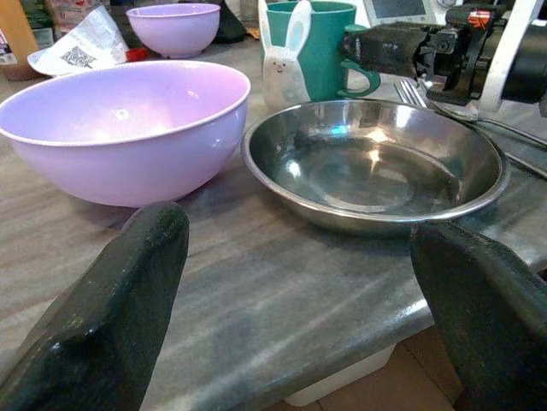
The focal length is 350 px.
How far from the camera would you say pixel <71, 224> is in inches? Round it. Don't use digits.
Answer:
Eight inches
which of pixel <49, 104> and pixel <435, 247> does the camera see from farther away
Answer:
Pixel <49, 104>
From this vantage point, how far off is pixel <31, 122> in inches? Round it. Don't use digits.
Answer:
Eight inches
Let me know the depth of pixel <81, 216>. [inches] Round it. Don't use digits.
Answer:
Nine inches
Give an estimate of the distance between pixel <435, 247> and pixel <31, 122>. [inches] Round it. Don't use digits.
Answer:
Nine inches
